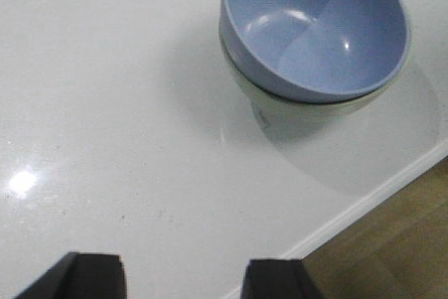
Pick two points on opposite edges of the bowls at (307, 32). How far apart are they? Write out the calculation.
Real size ≈ 13.1 cm
Endpoints: (220, 32), (408, 32)
Size in the image = 408 − 220 = 188 px
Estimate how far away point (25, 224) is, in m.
0.35
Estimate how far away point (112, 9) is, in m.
0.43
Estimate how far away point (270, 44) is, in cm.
37.2
